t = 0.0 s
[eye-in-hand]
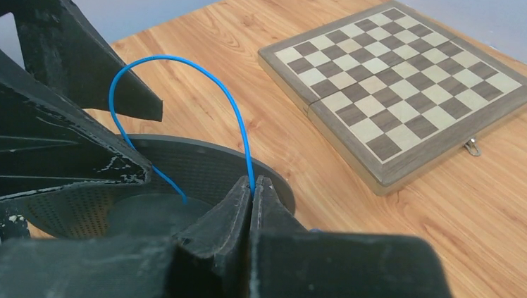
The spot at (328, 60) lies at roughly 453 mm from the camera.
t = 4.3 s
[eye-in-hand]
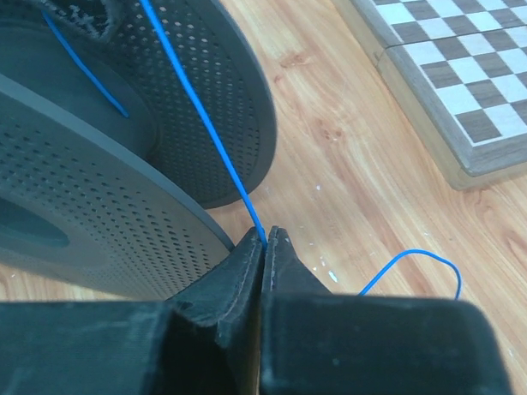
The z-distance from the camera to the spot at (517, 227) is 285 mm.
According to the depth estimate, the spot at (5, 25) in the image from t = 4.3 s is 149 mm from the camera.
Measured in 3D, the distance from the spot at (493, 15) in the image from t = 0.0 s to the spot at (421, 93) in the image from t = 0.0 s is 219 mm.
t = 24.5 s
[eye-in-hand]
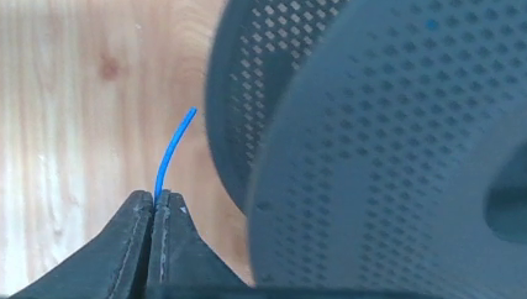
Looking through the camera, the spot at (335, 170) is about 142 mm away.
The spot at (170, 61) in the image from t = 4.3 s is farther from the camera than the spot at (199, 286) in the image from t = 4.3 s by 52 mm.
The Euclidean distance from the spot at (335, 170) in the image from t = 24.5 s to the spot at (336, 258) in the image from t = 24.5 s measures 34 mm.
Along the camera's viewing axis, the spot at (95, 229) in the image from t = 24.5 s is 262 mm out.
